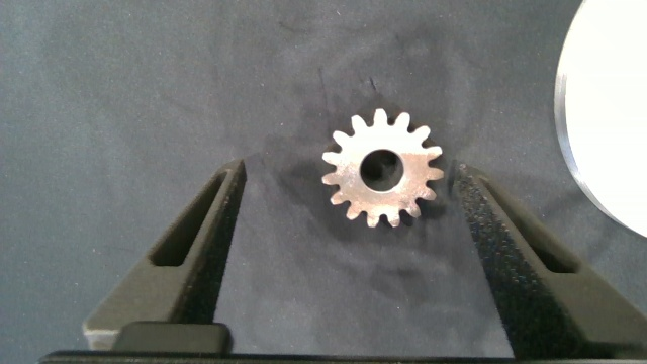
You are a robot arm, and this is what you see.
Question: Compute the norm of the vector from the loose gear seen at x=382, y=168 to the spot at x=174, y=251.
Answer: 3.2 inches.

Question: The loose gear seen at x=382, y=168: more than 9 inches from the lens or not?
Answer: Nope.

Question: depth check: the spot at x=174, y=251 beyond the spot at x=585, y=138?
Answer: Nope.

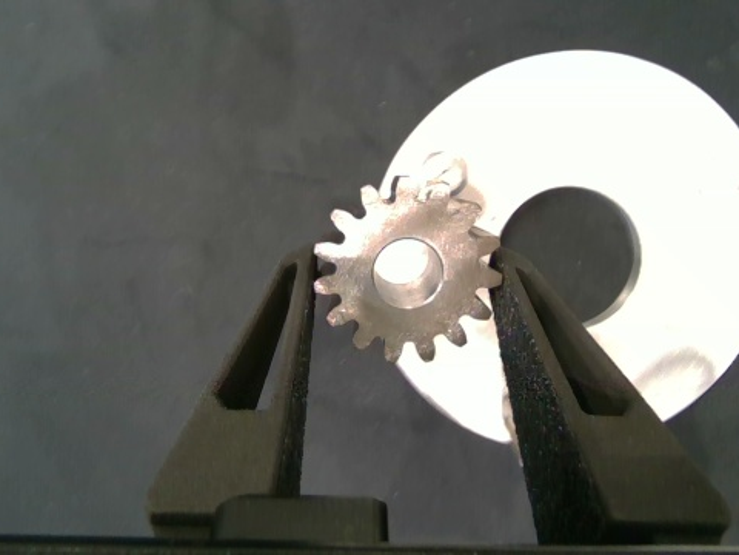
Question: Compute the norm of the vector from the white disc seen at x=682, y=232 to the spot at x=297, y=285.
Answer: 5.5 inches.

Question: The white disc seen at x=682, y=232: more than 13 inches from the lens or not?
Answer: Nope.

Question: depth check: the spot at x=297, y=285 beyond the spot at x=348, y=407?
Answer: Nope.

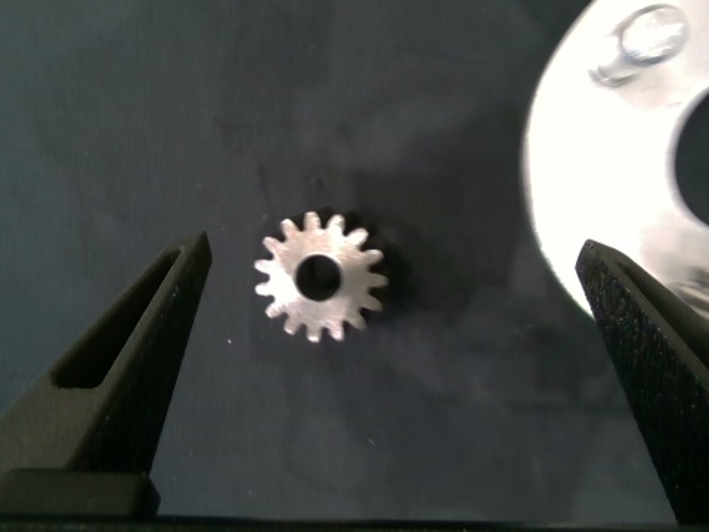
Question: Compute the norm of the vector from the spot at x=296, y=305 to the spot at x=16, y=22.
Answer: 5.7 inches.

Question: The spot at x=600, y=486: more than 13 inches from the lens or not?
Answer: Nope.

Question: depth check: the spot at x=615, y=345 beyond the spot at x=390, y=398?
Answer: Nope.

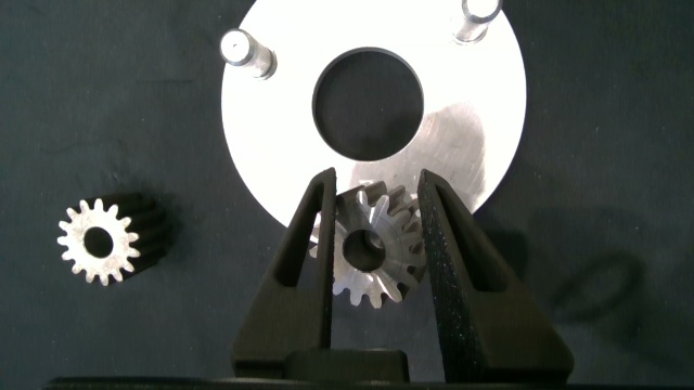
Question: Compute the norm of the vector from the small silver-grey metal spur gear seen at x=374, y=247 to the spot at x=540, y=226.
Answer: 3.6 inches.

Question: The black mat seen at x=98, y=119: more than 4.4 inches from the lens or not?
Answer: Yep.

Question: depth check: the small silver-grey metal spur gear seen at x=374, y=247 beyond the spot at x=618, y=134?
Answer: Nope.

